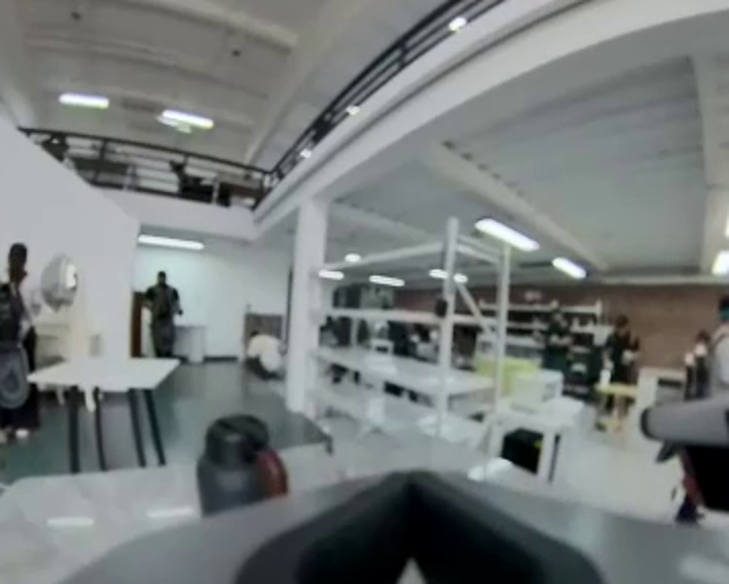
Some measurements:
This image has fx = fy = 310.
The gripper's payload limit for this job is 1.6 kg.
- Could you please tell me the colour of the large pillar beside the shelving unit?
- The pillar is white.
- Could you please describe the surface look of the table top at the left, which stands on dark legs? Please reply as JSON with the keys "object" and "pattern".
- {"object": "table top", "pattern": "plain"}
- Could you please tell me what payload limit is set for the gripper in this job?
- The gripper's payload limit is 1.6 kg.
- Is the surface at (597, 197) less than 2m out from the lens?
- nope
- Check: the spot at (237, 460) nearer than 0.26m to camera?
- nope
- For this image, is the camera closer to the surface at (186, 66) or not, when compared with the surface at (350, 354)?
- nope
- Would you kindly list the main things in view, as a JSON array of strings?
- ["tables", "shelving unit", "people", "pillar", "ceiling lights", "upper-level railing", "dark rounded container"]
